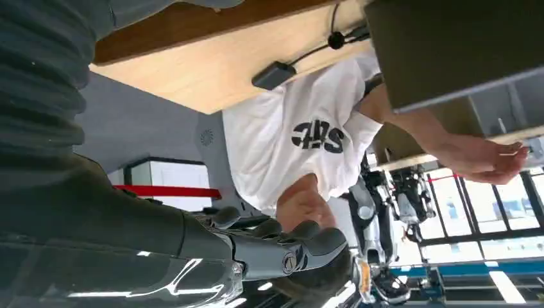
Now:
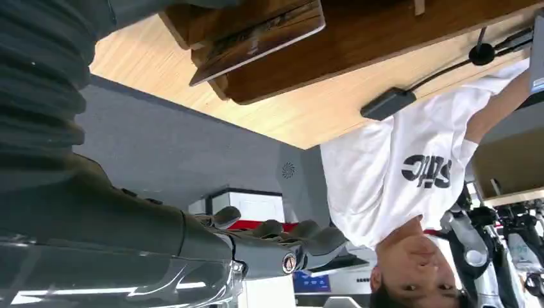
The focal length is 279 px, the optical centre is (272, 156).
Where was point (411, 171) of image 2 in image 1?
[300, 137]
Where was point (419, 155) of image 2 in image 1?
[307, 123]
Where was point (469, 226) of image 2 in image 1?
[363, 187]
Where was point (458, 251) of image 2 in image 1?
[354, 208]
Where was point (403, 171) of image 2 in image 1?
[293, 137]
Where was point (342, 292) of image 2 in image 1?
hidden
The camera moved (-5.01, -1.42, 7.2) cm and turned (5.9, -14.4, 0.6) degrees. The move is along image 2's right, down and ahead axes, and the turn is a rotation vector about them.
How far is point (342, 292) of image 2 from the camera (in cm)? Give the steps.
Same point in image 1: hidden, so can't triangulate
Depth by eye ≈ 717.2 cm
